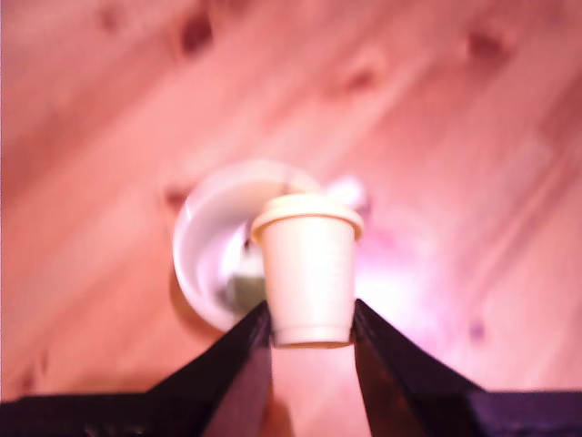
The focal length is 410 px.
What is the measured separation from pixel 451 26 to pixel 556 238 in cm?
17.5

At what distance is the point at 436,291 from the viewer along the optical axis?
269 millimetres

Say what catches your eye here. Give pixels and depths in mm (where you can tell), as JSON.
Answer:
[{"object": "capsule", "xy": [308, 269], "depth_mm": 116}, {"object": "cup", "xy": [214, 245]}]

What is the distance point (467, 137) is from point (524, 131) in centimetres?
4.1

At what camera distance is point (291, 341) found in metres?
0.112

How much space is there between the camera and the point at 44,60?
307mm

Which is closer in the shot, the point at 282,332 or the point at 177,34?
the point at 282,332

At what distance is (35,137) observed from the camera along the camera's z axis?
0.292 m

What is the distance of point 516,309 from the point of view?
267 millimetres

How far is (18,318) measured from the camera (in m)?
0.262

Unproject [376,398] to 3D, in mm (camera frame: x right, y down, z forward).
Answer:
(21, 44, 101)

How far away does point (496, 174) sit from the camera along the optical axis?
0.285 metres

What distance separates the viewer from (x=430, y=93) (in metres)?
0.301

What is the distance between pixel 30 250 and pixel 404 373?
269mm

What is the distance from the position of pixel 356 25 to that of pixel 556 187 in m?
0.186

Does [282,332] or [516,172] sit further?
[516,172]

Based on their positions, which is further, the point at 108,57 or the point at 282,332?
the point at 108,57

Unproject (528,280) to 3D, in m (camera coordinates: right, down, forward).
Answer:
(0.155, 0.040, 0.270)
